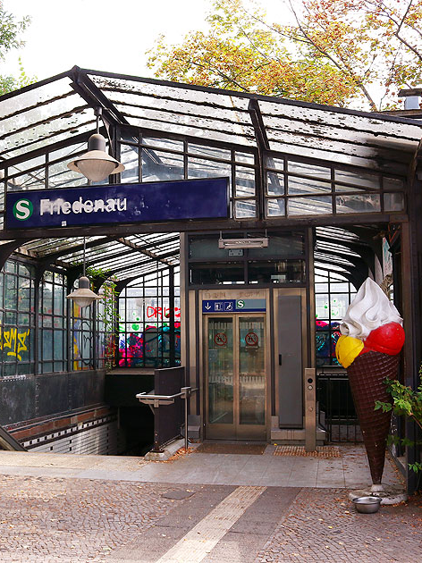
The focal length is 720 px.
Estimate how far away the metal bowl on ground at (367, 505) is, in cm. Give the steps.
Opposite edges: (353, 503), (381, 503)
Physical span ~ 25.9 cm
Span in the image = 381 - 353 = 28 px
Depth = focal length * physical span / span in the image = 720 * 25.9 / 28 = 666.0 cm
